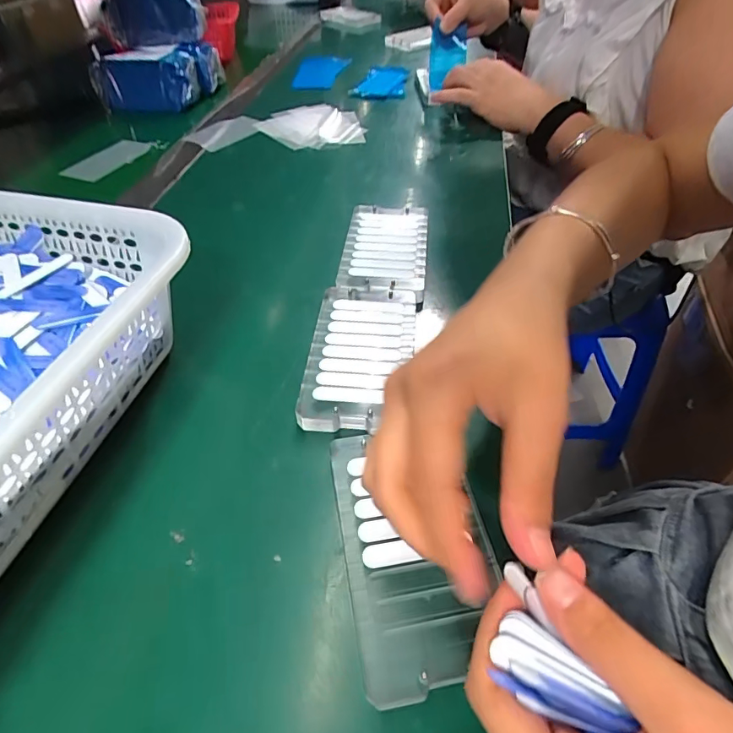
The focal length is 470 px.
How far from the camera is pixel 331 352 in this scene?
1.014 ft

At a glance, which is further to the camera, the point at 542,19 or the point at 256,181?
the point at 542,19

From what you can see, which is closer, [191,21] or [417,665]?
[417,665]

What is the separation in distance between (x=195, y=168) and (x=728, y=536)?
0.60 metres

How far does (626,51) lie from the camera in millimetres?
481

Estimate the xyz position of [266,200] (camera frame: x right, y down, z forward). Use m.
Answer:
(-0.100, -0.167, 0.472)

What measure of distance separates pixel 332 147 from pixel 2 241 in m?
0.35

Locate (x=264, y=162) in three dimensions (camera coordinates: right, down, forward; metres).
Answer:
(-0.114, -0.228, 0.525)

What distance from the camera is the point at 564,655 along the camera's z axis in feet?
0.52

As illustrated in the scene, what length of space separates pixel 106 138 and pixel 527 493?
0.80m

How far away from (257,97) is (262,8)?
0.58 meters

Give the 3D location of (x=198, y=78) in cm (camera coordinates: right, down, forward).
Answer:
(-23.2, -39.7, 64.7)

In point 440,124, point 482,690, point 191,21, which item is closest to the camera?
point 482,690

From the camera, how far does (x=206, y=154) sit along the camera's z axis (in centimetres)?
54.0

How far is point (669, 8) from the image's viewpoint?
0.44m

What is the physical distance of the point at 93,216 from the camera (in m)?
0.30

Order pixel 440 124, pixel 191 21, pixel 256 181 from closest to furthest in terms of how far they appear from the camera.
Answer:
pixel 256 181
pixel 440 124
pixel 191 21

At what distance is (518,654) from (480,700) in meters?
0.02

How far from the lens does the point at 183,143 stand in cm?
55.6

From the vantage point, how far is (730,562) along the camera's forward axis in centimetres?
32.1

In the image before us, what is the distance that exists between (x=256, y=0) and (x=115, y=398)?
1151 millimetres

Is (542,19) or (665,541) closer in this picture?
(665,541)

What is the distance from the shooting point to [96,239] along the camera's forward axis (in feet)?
1.01
